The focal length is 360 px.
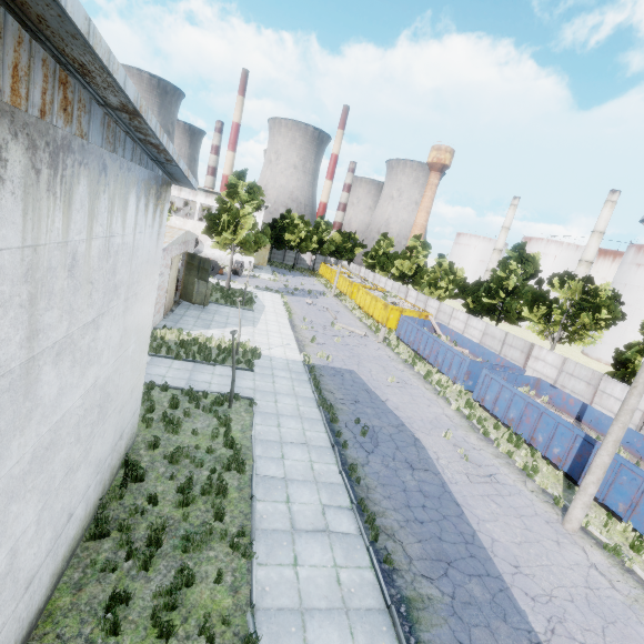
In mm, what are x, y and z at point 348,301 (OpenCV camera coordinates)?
(3575, -2856, 49131)

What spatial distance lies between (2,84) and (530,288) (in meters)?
36.9

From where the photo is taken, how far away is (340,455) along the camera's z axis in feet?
43.6

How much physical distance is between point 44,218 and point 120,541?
7121mm

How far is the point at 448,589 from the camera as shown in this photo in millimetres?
8925

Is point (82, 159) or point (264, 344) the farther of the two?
point (264, 344)

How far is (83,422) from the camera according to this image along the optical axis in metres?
6.49

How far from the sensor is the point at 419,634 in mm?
7660

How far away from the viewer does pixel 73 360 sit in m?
5.54

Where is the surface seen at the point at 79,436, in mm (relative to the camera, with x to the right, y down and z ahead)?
(-4413, 2086, 6414)

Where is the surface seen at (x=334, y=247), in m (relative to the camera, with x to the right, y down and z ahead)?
(2.77, -16.55, 78.34)

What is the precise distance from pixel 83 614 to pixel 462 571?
8800 mm

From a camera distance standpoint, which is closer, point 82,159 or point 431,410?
point 82,159

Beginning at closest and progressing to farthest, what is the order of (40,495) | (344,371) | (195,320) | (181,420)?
(40,495), (181,420), (344,371), (195,320)

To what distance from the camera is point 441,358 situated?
2673 cm

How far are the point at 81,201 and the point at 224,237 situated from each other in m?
30.2

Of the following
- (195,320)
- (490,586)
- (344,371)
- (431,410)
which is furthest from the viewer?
(195,320)

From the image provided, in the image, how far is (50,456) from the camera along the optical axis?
539 cm

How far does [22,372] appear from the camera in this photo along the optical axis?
4.20m

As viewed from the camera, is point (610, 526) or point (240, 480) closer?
point (240, 480)

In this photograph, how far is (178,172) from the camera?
8.05 m

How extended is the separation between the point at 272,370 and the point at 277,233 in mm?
52893

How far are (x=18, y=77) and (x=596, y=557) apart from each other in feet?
56.2
